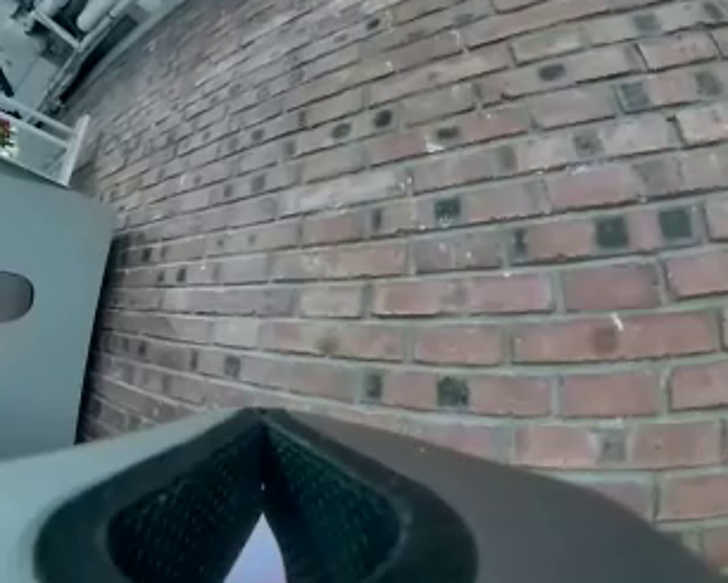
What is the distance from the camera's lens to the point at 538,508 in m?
0.06

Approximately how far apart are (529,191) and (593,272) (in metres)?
0.13

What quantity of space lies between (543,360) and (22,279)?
1.610 feet

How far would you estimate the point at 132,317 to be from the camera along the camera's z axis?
760 millimetres

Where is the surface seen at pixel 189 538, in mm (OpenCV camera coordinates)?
(-36, 59, 70)

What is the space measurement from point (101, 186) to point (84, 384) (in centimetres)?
69.3

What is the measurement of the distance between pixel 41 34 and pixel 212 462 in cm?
225.1

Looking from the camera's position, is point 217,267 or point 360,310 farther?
point 217,267

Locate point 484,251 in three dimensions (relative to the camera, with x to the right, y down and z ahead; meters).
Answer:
(0.156, -0.049, 0.474)

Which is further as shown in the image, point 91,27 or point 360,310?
point 91,27

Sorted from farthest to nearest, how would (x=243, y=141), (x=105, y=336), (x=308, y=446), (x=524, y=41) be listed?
(x=105, y=336), (x=243, y=141), (x=524, y=41), (x=308, y=446)

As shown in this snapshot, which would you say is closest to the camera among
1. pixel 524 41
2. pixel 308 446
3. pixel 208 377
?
pixel 308 446

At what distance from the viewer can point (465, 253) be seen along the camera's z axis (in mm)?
483

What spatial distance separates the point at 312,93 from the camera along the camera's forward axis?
2.112ft

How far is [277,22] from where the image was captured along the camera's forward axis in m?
0.74

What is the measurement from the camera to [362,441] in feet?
0.32

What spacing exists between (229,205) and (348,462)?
692mm

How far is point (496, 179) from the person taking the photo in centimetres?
48.0

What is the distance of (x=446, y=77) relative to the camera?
0.53 meters

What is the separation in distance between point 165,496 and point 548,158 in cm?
52.9

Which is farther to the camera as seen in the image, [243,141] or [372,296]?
[243,141]

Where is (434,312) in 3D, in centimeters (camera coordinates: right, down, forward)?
(9.1, 2.8, 48.6)

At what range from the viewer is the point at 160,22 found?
1.12m
